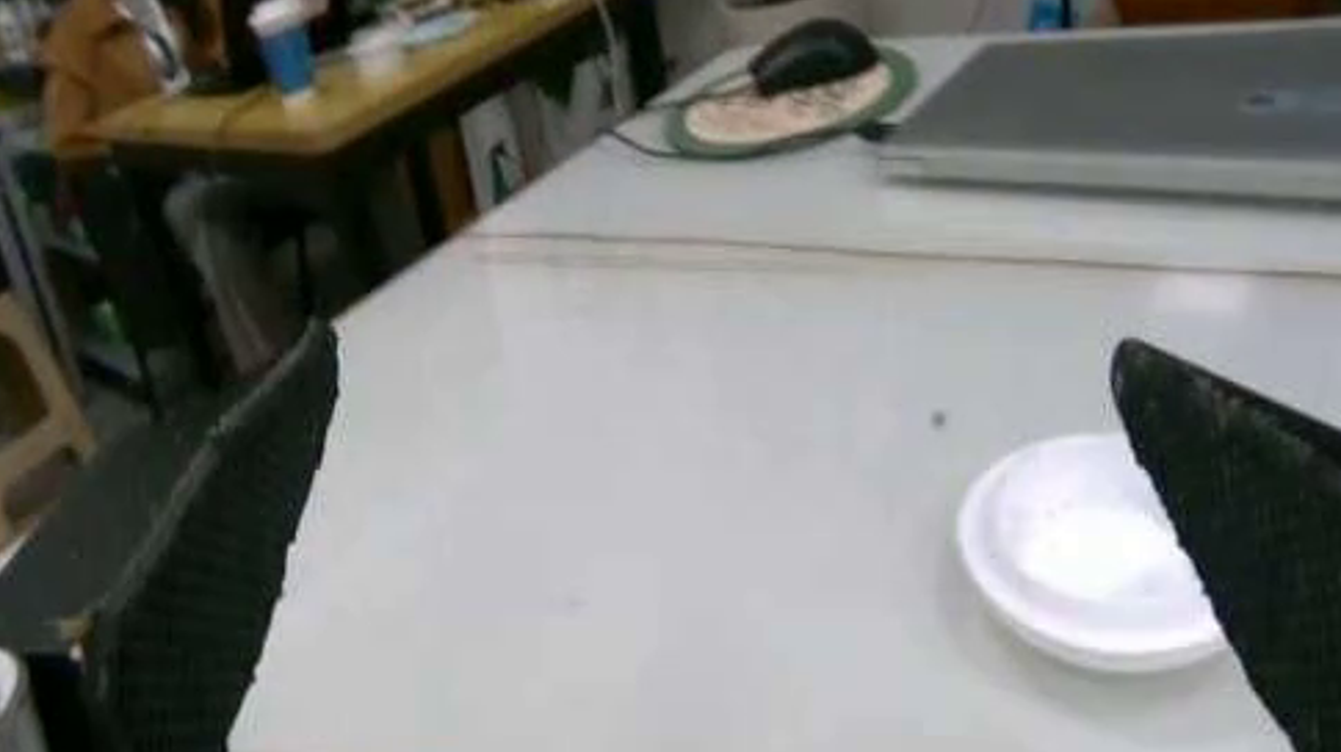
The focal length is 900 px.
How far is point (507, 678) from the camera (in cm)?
34.9
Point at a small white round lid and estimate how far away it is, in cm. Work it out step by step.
Location: (1090, 554)
Endpoints: (1018, 449), (1130, 674)
Size in the image = √((1130 − 1018)² + (674 − 449)²) = 251 px
Actual size ≈ 8.4 cm
Distance from the camera = focal length × actual size / size in the image = 900 × 8.4 / 251 = 30.1 cm
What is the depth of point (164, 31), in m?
2.223
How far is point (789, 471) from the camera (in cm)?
40.0
